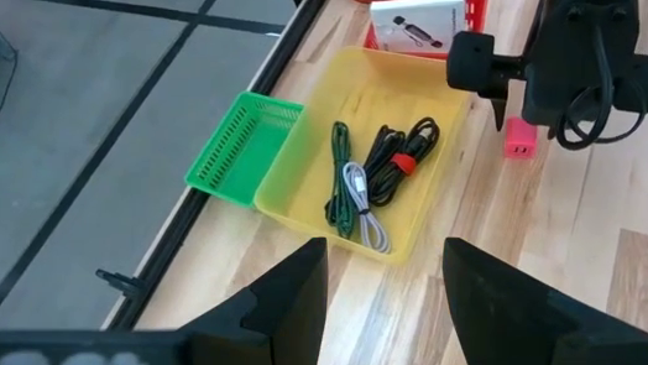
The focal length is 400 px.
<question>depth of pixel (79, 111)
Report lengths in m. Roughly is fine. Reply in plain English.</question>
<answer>The camera is 2.1 metres from pixel (79, 111).</answer>
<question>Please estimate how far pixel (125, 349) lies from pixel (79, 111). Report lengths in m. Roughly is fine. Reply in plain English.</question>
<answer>About 2.5 metres.</answer>
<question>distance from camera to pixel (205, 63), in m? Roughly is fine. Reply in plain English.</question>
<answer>It's roughly 2.1 metres from the lens.</answer>
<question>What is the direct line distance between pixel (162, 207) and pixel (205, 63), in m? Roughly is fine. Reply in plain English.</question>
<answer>They're about 0.8 metres apart.</answer>
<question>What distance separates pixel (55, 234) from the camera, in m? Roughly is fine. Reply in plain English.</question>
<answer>It's roughly 1.8 metres from the lens.</answer>
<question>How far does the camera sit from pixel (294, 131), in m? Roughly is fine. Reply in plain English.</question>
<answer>Depth: 0.5 metres.</answer>
